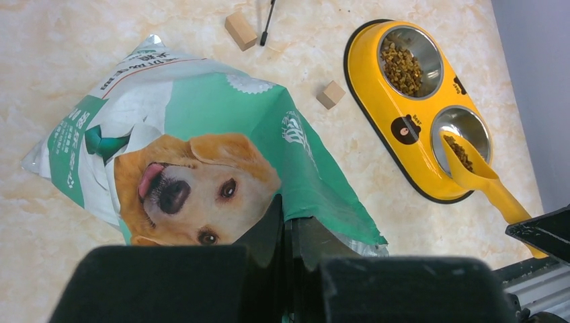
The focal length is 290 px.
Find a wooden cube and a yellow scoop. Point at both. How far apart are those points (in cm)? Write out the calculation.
Wooden cube: pixel (238, 27), depth ≈ 44.5 cm
Yellow scoop: pixel (481, 180), depth ≈ 42.5 cm
Offset across the image ≈ 43.1 cm
Depth offset = 44.5 − 42.5 = 2.0 cm
Distance = √(offset across the image² + depth offset²) = √(43.1² + 2.0²) = 43.1 cm
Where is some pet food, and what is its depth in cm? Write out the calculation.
Position in the image: (458, 149)
Opposite edges: (448, 136), (473, 171)
Size in the image = √((473 − 448)² + (171 − 136)²) = 43 px
True size ≈ 6.9 cm
Depth = focal length × true size ÷ size in the image = 290 × 6.9 ÷ 43 = 46.5 cm
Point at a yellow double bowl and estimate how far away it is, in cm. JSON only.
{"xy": [409, 119], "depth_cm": 49.1}
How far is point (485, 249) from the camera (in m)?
0.558
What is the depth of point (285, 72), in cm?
48.5
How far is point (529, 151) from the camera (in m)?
0.634
